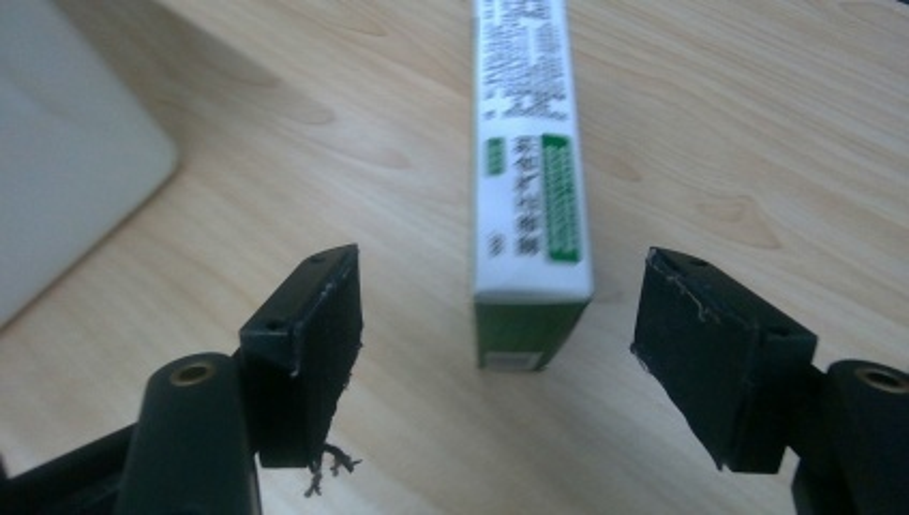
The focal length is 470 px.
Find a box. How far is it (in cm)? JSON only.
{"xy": [532, 245], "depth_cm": 10.9}
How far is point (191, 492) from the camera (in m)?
0.047
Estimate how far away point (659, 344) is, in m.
0.092
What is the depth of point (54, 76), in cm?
16.1
